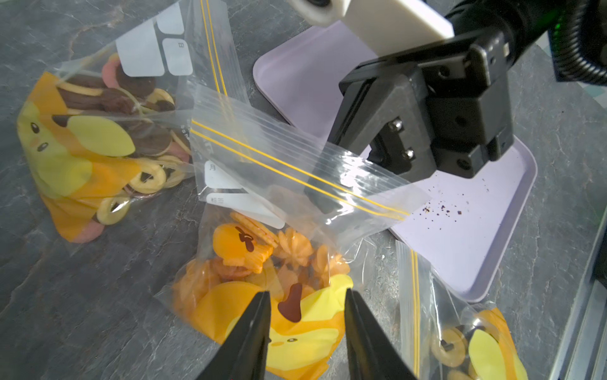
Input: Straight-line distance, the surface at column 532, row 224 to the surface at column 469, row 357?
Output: Around 0.243 m.
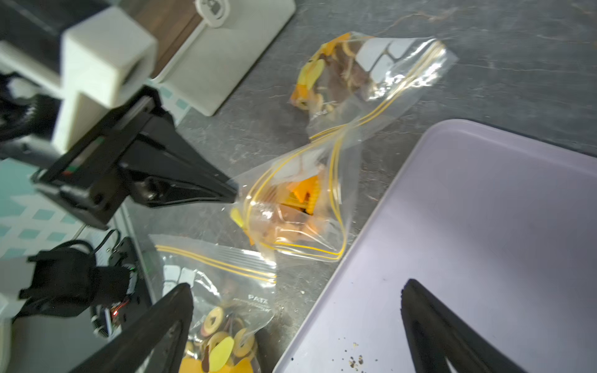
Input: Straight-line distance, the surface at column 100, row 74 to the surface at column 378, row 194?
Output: Around 0.272 m.
